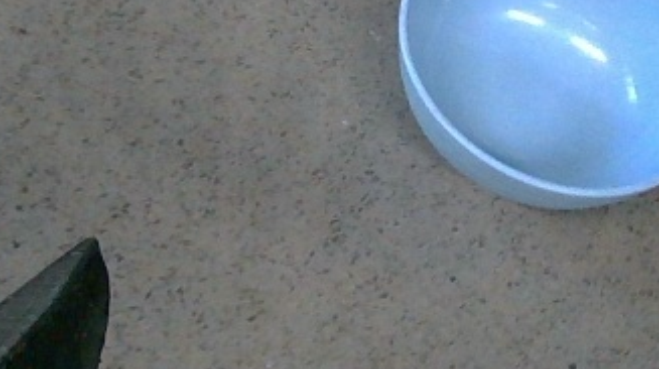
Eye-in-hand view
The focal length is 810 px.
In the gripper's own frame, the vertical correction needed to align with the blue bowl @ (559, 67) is 10.4 centimetres down.
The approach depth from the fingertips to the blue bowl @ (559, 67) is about 25.4 centimetres.
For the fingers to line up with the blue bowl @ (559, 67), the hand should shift 8.4 centimetres right.
